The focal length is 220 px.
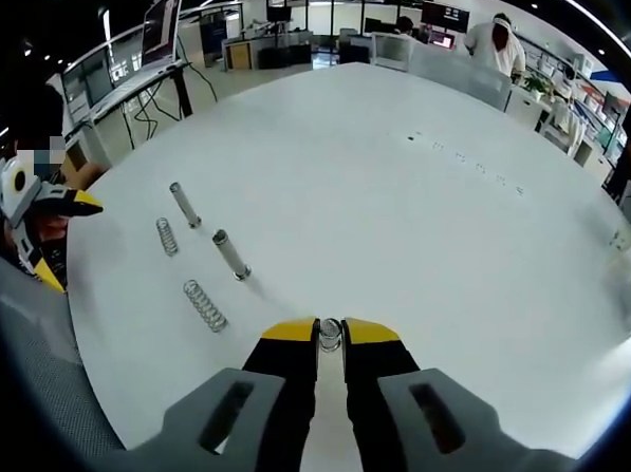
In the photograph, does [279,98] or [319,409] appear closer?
[319,409]

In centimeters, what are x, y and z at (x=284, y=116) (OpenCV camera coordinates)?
(-6.6, -25.1, 42.3)

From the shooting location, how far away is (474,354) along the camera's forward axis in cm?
13.8

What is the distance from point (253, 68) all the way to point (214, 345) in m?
4.802

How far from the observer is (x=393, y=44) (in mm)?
2273

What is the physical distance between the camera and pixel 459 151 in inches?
13.86

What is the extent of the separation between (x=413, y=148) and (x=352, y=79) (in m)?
0.439

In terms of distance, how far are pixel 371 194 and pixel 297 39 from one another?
478.6cm

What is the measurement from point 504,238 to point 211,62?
5951 millimetres

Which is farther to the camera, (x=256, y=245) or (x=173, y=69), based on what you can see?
(x=173, y=69)

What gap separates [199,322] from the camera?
0.168 m

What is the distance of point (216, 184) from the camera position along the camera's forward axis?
0.293 m

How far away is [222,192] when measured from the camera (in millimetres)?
279

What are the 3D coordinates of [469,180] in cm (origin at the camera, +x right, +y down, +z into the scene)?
(25.4, -9.1, 29.9)

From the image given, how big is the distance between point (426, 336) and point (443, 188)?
218mm

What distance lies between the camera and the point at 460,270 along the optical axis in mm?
195

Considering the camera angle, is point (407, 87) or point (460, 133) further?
point (407, 87)

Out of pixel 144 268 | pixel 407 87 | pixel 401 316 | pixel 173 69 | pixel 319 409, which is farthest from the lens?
pixel 407 87

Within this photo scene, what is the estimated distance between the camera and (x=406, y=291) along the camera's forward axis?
0.185m

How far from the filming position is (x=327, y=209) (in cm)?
25.4

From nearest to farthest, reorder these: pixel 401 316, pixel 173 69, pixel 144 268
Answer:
pixel 401 316
pixel 144 268
pixel 173 69

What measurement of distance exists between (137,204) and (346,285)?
0.333 m

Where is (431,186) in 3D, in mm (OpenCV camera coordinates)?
(166, -71, 285)
